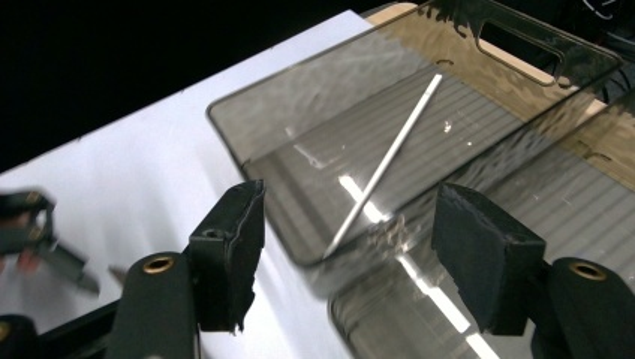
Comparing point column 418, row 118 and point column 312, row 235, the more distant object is point column 418, row 118.
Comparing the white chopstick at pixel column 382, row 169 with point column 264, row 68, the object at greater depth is point column 264, row 68.
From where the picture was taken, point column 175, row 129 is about 356 millimetres away.
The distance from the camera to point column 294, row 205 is 279 millimetres.
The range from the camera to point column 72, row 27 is 376 millimetres.
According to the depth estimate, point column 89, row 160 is 346 millimetres from the camera.
